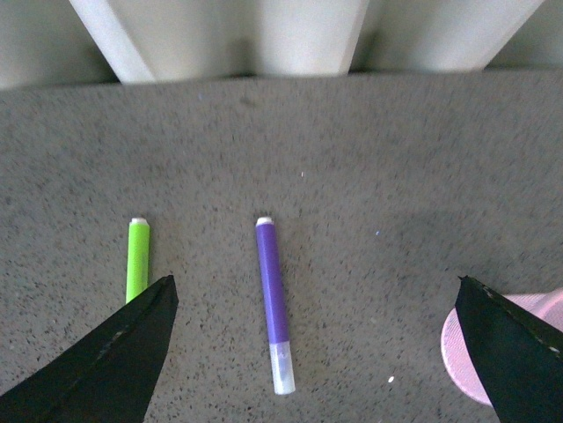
Looking through the camera, the point at (338, 344) is about 0.274 m away.
From the look of it, the point at (284, 33) is 0.305 m from the camera.
Along the camera's viewing axis, the point at (495, 74) is 0.352 m out.
